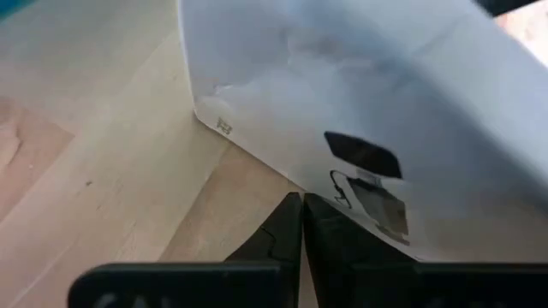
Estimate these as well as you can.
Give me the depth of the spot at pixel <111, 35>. Somewhere near 9.9 cm.
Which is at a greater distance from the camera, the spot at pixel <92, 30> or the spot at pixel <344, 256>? The spot at pixel <92, 30> sits farther back.
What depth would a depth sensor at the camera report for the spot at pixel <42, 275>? The spot at pixel <42, 275> sits about 7.9 cm away.
